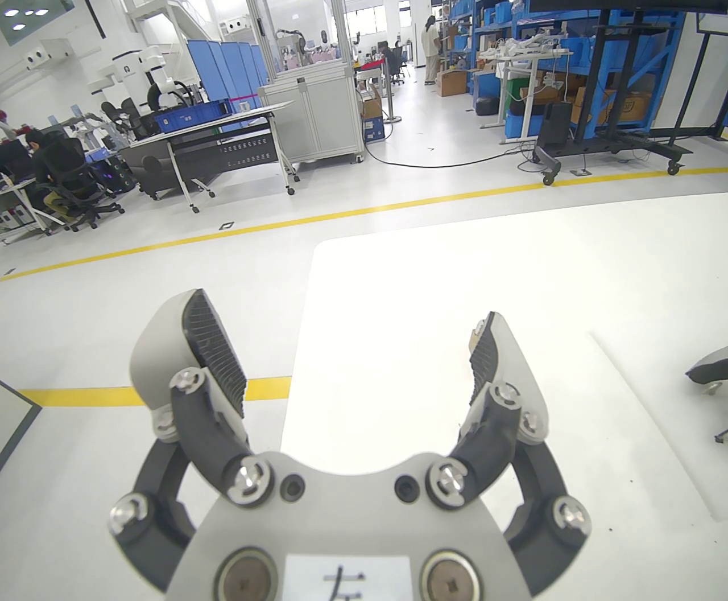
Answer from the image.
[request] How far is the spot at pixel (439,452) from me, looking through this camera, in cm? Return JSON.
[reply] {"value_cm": 25.2}
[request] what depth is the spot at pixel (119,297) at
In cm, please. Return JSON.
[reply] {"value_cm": 184.2}
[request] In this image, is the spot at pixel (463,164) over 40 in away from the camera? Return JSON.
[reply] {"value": true}
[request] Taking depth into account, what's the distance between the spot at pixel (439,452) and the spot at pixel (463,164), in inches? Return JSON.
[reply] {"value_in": 108.7}
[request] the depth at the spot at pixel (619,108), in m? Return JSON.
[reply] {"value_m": 1.852}
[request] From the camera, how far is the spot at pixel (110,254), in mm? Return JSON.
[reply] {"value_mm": 2386}
